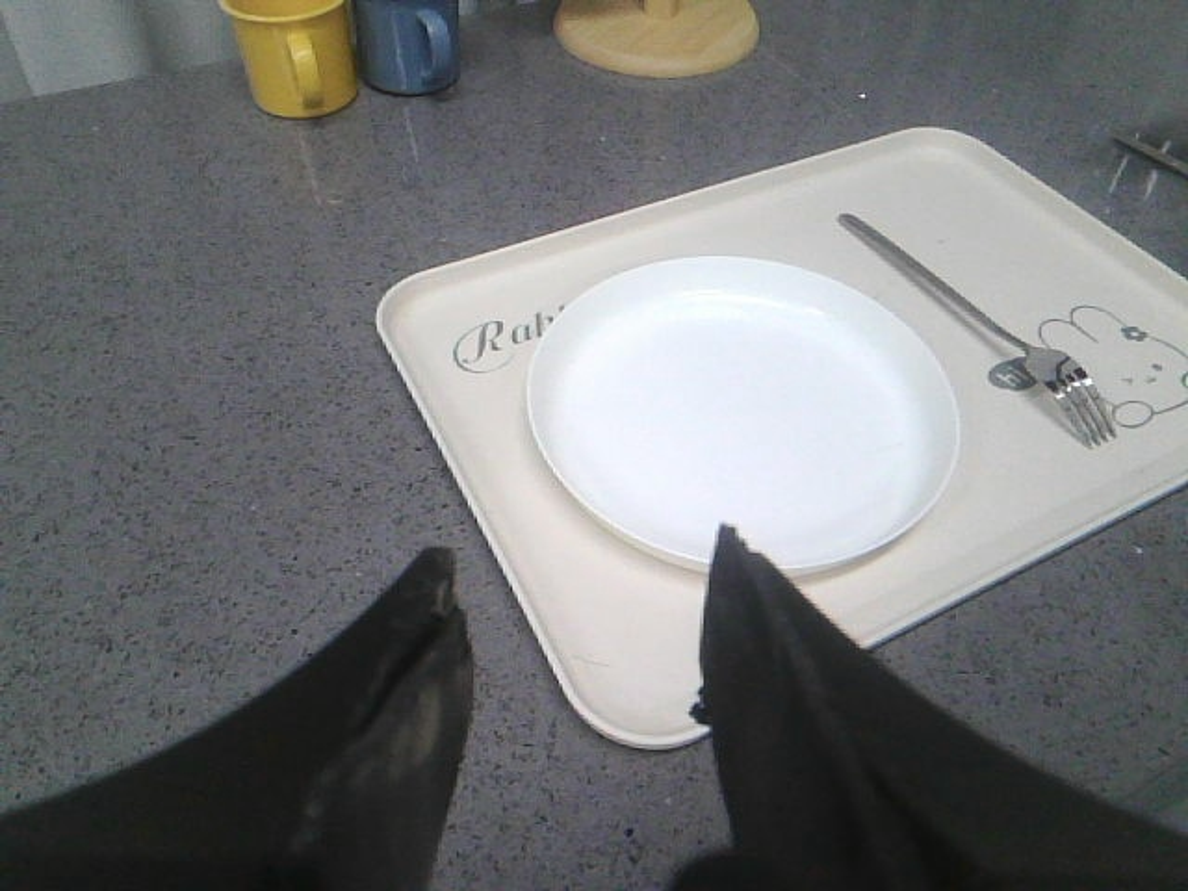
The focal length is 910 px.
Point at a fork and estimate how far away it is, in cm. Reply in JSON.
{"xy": [1062, 375], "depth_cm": 41.9}
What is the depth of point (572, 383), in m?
0.413
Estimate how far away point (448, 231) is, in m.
0.500
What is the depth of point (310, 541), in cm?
36.0
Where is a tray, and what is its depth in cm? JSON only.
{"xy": [613, 611], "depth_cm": 33.8}
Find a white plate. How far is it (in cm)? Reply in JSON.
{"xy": [711, 390], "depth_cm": 41.5}
